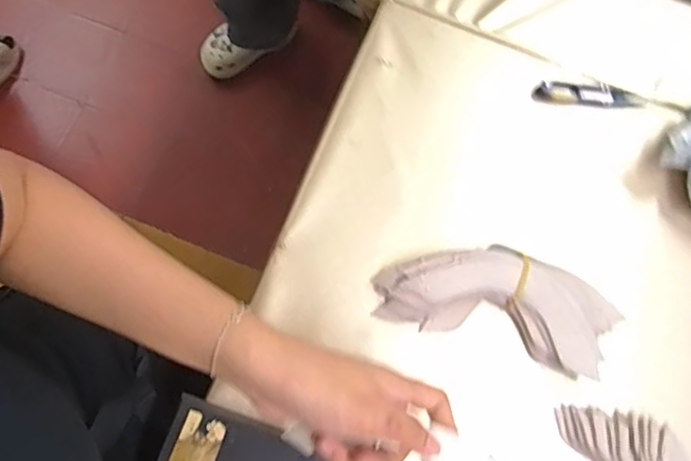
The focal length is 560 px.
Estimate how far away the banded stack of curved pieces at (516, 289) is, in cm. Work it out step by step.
Edge pixels: (386, 266), (607, 333)
Actual span across the view ≈ 18.4 cm
Span in pixels = √((607 - 386)² + (333 - 266)²) = 231 px
Distance from the camera = focal length · actual span / span in pixels = 560 · 18.4 / 231 = 44.6 cm
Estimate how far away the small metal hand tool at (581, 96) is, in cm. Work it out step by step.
Edge pixels: (532, 90), (645, 99)
Actual span across the view ≈ 10.4 cm
Span in pixels = √((645 - 532)² + (99 - 90)²) = 113 px
Distance from the camera = focal length · actual span / span in pixels = 560 · 10.4 / 113 = 51.5 cm
